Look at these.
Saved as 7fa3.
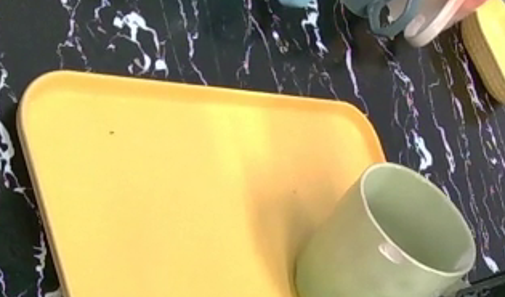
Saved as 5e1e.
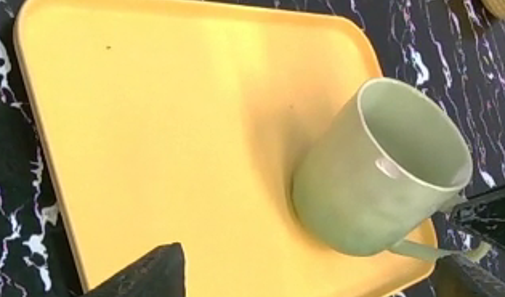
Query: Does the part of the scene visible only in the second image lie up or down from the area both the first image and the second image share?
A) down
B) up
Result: A)
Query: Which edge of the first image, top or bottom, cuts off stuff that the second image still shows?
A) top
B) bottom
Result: B)
